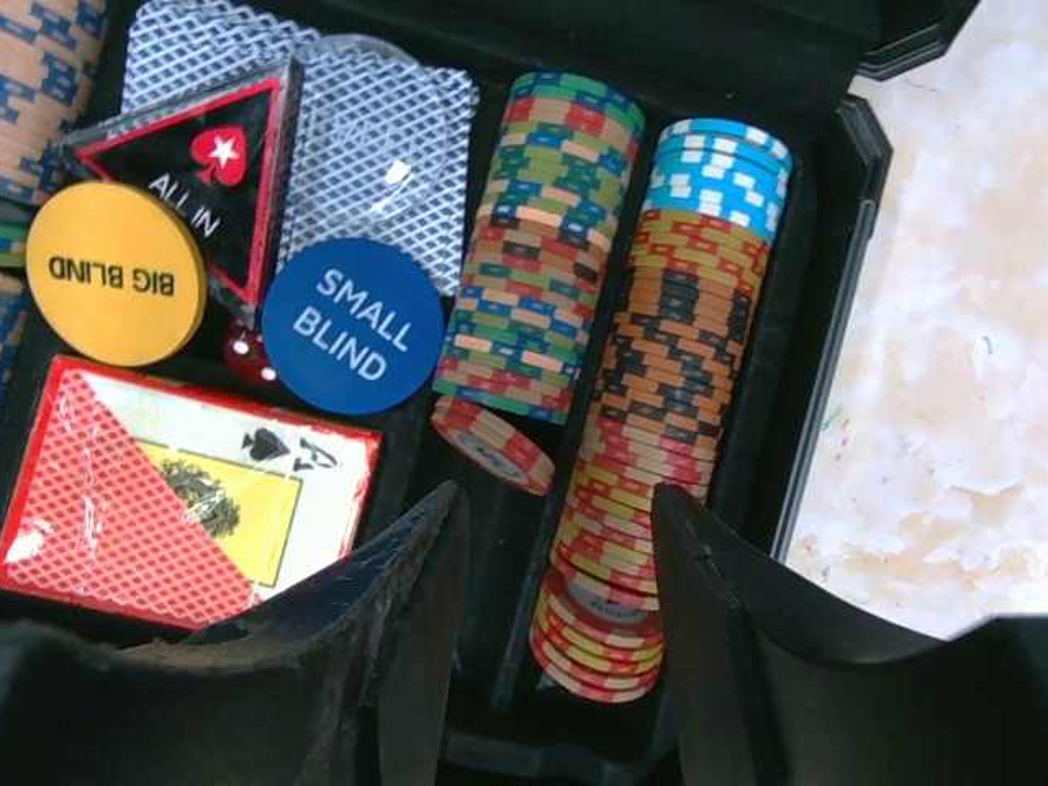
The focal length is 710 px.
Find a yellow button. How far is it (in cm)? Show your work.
Pixel: (115, 269)
Edges: (116, 184), (116, 364)
Size in the image = 364 - 184 = 180 px
Actual size ≈ 4.7 cm
Depth = focal length × actual size / size in the image = 710 × 4.7 / 180 = 18.5 cm
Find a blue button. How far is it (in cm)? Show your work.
Pixel: (352, 310)
Edges: (262, 327), (442, 327)
Size in the image = 442 - 262 = 180 px
Actual size ≈ 4.8 cm
Depth = focal length × actual size / size in the image = 710 × 4.8 / 180 = 18.9 cm
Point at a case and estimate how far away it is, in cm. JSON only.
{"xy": [757, 61], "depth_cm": 18.4}
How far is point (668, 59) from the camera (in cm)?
18.7
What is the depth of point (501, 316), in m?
0.187
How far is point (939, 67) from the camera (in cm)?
24.8
